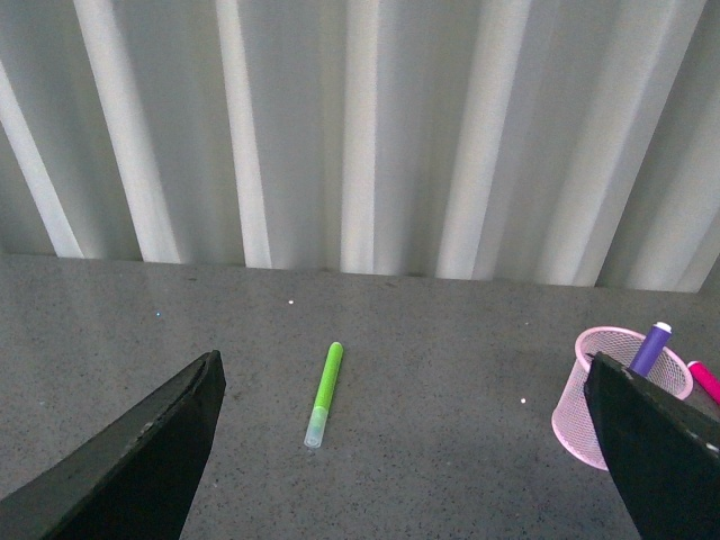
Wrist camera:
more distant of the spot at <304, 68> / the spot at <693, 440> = The spot at <304, 68>.
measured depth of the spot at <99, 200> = 66.3 cm.
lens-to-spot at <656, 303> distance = 64.5 cm.
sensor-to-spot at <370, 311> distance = 59.5 cm.
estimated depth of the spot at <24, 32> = 51.9 cm.
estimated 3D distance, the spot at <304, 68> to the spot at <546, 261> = 44.1 cm.
